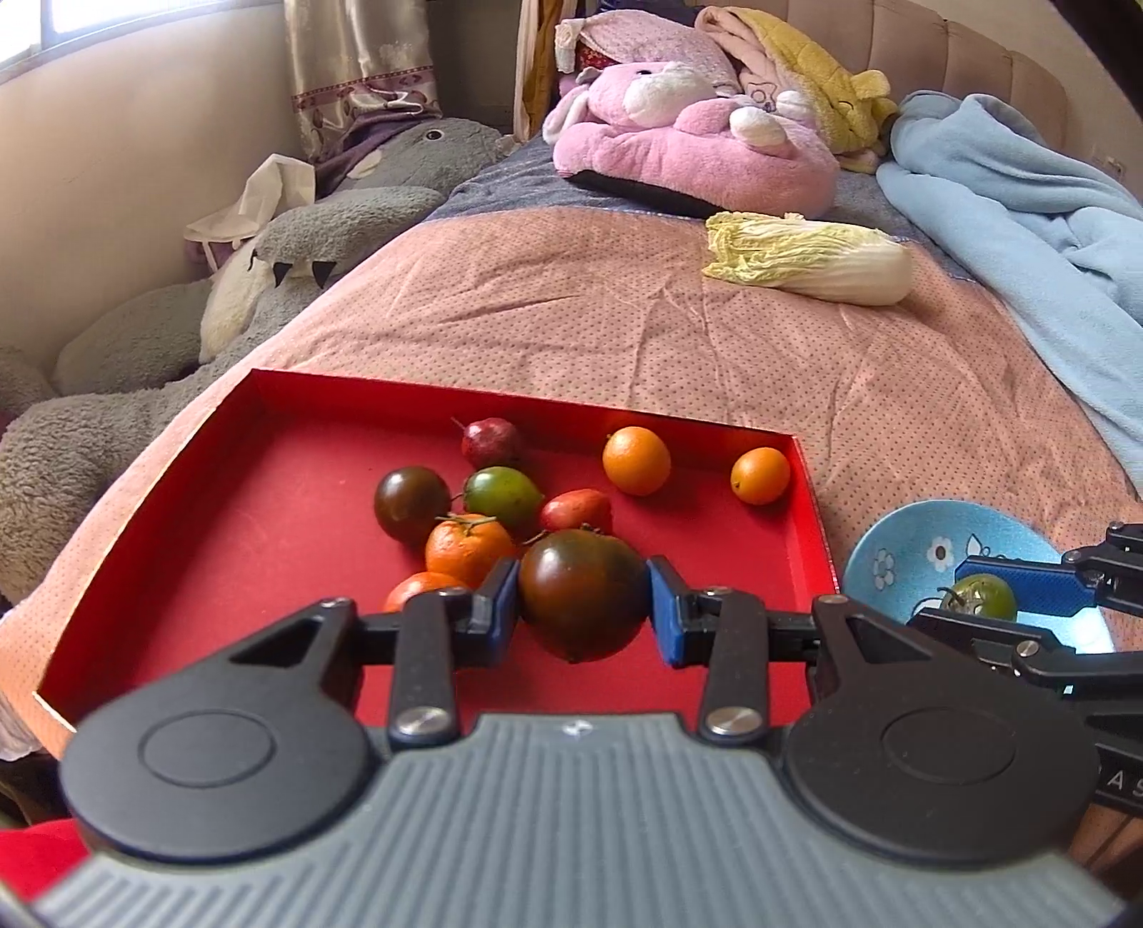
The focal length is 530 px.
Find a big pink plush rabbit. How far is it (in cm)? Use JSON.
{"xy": [686, 143], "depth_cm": 53.2}
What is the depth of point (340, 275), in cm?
75.7
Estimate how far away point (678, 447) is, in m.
0.29
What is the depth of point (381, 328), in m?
0.37
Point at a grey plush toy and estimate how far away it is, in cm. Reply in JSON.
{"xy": [315, 236], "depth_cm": 72.7}
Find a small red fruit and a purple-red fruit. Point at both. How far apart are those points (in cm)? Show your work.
Small red fruit: pixel (577, 511), depth ≈ 23.6 cm
Purple-red fruit: pixel (491, 443), depth ≈ 26.5 cm
Difference in the image plane ≈ 5.3 cm
Depth difference = 26.5 - 23.6 = 2.9 cm
Total distance = sqrt(difference in the image plane^2 + depth difference^2) = sqrt(5.3^2 + 2.9^2) = 6.0 cm
